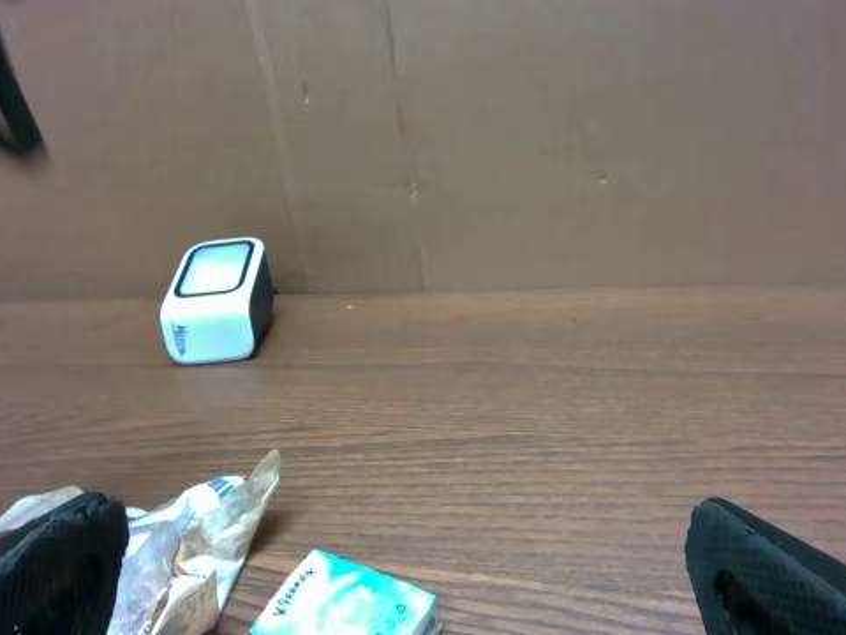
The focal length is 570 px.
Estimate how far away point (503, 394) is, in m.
0.451
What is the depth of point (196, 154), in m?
0.657
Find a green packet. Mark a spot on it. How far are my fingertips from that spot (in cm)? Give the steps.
Where the fingertips would meet: pixel (415, 525), depth ≈ 9.5 cm
Green packet: pixel (337, 598), depth ≈ 26.5 cm
Forward = object depth - fingertip depth = 26.5 - 9.5 = 17.0 cm
Right of the fingertips ≈ -3.6 cm
Down from the fingertips ≈ 9.7 cm
Distance = sqrt(forward^2 + right^2 + down^2) = sqrt(17.0^2 + (-3.6)^2 + 9.7^2) = 19.9 cm
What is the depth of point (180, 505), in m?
0.326
